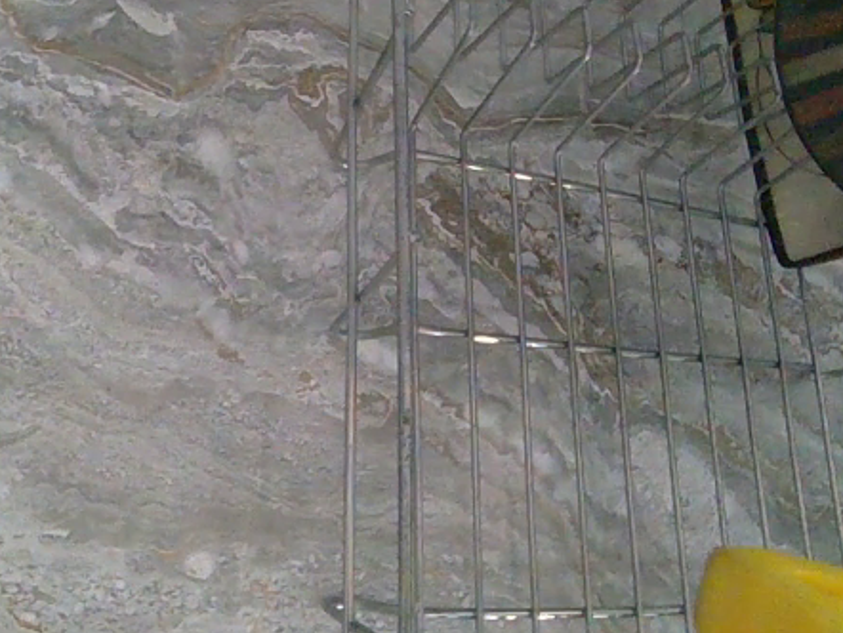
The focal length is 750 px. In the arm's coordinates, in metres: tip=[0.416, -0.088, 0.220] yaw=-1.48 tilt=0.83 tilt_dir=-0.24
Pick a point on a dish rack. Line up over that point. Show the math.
Dish rack: at (594, 399)
Where the gripper would land: (143, 570)
Offset right in the image ≈ 0.208 m
Offset up in the image ≈ 0.076 m
Image right, in the arm's axes = (cos(yaw), sin(yaw)) = (cos(-1.48), sin(-1.48)) = (0.091, -0.996)
Image up, in the arm's axes = (-sin(yaw), cos(yaw)) = (0.996, 0.091)
Move = offset right × image right + offset up × image up = 0.208 × (0.091, -0.996) + 0.076 × (0.996, 0.091) = (0.095, -0.200) m
New position = tip + move = (0.416, -0.088) + (0.095, -0.200) = (0.511, -0.288) m
Distance to move = √(0.095² + (-0.200)²) = 0.221 m
Lined up before the move (within 0.02 m)? 0.221 ≥ 0.02, so no
